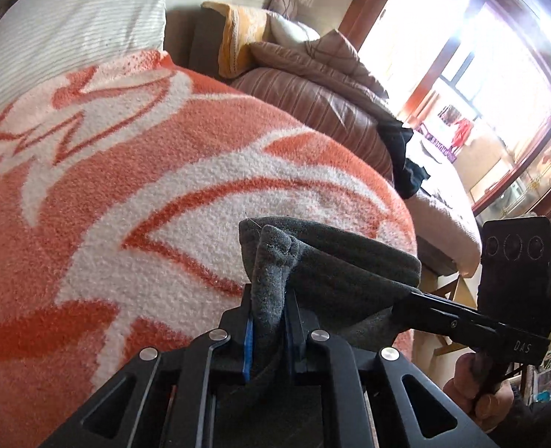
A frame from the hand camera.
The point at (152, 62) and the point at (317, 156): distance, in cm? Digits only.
42.2
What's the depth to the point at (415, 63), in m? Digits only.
1.416
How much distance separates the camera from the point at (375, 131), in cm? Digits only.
82.2
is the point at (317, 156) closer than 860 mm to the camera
yes
